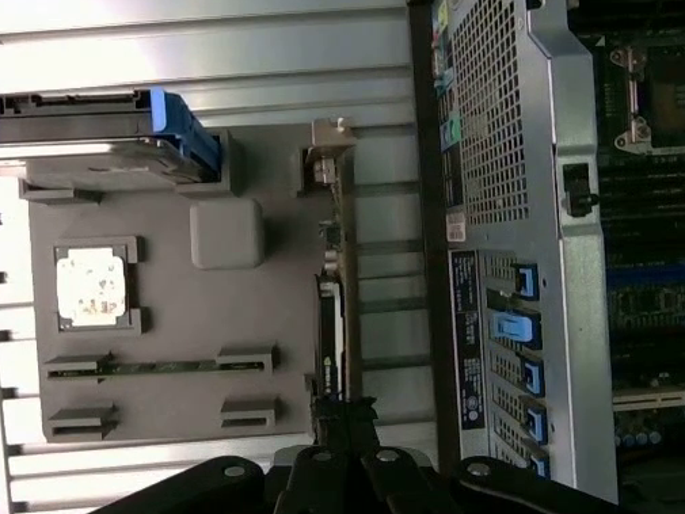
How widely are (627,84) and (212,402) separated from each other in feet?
1.128

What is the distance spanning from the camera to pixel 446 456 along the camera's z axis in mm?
361

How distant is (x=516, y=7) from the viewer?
8.72 inches

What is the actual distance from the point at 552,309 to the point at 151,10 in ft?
1.036

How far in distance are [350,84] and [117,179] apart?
6.63 inches

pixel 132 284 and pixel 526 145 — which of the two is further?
pixel 132 284

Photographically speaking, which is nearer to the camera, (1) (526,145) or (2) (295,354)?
(1) (526,145)

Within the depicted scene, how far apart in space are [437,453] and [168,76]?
1.038ft

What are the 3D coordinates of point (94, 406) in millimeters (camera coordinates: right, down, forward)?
(-167, 101, 350)

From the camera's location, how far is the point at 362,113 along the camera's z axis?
0.365m

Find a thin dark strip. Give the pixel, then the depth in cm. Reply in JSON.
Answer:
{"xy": [330, 327], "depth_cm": 28.6}

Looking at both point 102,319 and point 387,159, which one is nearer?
point 102,319

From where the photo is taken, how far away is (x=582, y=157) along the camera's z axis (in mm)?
202

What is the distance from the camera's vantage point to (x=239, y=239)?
0.217 metres

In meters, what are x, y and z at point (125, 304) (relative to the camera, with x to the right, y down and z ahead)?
(-0.140, 0.031, 0.336)

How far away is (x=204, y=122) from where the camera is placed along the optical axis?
1.179 ft

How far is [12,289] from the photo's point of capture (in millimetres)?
352

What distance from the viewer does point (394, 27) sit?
0.362 metres
